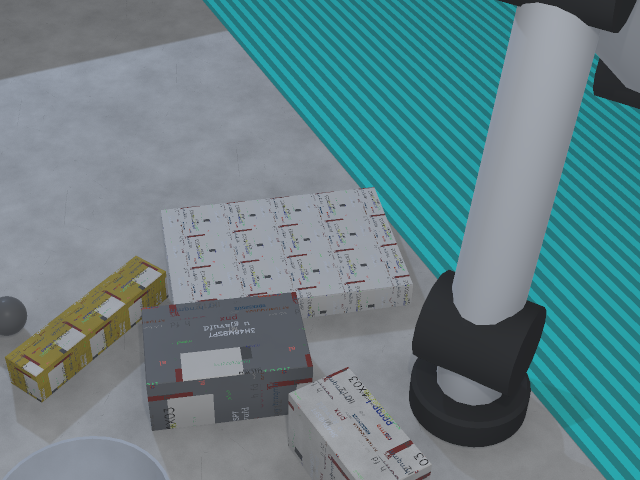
width of the box located at [86, 328] in scene (cm) = 5.6
length of the box located at [86, 328] (cm) = 18.7
Euclidean distance the ball located at [11, 315] to the book located at [289, 252] (cm) = 29.3
depth of the box located at [86, 328] (cm) = 101.2
